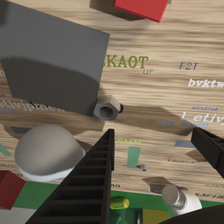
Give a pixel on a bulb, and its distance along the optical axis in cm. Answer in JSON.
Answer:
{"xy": [47, 153], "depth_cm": 11.5}

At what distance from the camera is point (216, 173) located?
18.0 centimetres

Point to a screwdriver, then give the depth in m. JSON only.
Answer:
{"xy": [119, 203], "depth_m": 0.280}

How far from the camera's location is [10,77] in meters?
0.114

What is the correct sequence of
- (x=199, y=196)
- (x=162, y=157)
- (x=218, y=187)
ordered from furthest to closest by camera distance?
(x=199, y=196) > (x=218, y=187) > (x=162, y=157)

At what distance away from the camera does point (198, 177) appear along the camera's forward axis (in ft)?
0.634

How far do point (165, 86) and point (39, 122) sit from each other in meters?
0.130

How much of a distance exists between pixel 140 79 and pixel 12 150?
206mm

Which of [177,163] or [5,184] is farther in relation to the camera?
[5,184]

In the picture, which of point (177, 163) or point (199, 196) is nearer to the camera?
point (177, 163)

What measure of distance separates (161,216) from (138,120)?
0.305 meters

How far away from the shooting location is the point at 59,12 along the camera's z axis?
0.082 m

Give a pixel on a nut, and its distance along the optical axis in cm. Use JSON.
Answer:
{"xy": [107, 113], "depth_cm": 12.4}

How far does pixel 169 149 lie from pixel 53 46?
147mm

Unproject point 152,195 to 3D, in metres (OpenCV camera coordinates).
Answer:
(0.077, 0.160, 0.265)

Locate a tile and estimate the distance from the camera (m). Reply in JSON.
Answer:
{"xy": [47, 55], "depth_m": 0.098}

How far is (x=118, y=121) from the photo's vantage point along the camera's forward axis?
136 mm

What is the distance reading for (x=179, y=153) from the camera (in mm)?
159

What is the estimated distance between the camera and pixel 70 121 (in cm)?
14.6

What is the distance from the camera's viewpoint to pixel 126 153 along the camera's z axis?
17.3cm

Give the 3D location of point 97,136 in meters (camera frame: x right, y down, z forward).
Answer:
(-0.016, 0.027, 0.157)
